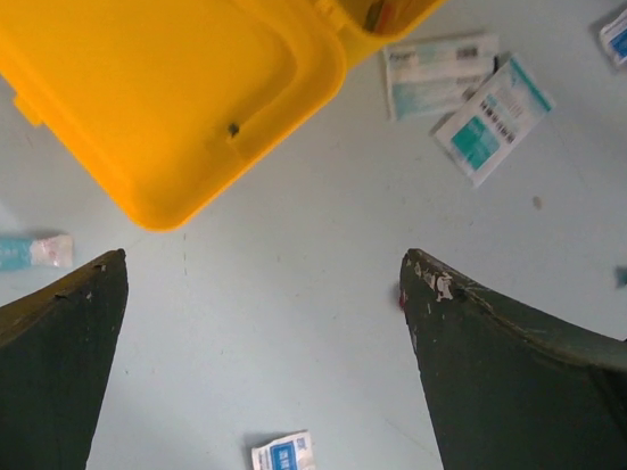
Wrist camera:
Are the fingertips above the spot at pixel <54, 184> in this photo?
No.
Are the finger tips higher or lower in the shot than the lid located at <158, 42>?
The finger tips are lower in the shot.
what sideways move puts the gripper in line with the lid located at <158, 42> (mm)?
64 millimeters to the left, roughly.
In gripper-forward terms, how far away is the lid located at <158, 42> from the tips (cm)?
Something like 18.0 centimeters.
